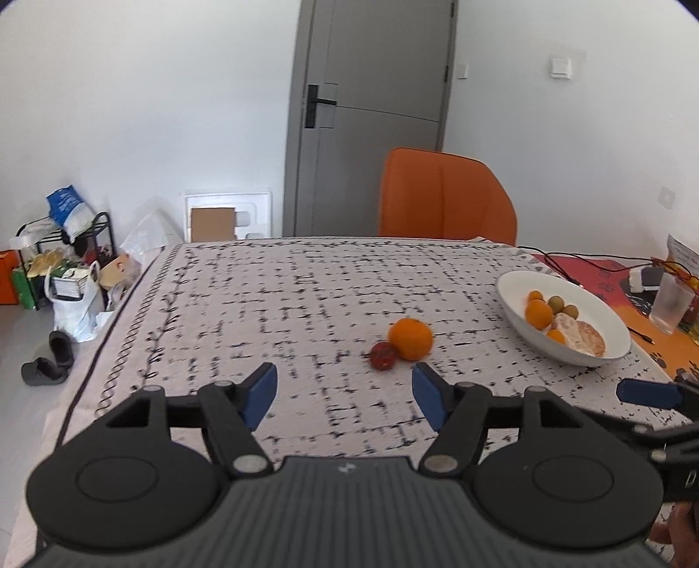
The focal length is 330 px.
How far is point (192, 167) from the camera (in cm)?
146.3
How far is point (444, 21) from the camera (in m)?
1.336
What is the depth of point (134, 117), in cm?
123.5
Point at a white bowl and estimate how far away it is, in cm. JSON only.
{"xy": [516, 292], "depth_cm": 40.7}
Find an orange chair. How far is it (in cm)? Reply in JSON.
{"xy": [444, 197], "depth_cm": 89.1}
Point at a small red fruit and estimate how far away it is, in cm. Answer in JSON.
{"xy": [383, 355], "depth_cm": 28.0}
